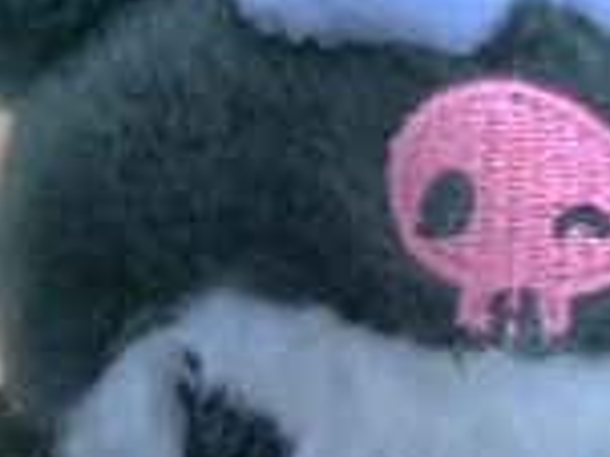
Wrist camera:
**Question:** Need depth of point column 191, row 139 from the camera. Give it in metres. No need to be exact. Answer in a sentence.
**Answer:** The image puts point column 191, row 139 at a depth of 0.06 m.

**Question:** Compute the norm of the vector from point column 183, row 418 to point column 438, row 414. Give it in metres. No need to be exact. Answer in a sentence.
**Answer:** In the real scene, point column 183, row 418 and point column 438, row 414 are separated by 0.02 m, point to point.

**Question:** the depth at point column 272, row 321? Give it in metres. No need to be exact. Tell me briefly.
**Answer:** Point column 272, row 321 sits 0.06 m from the camera.

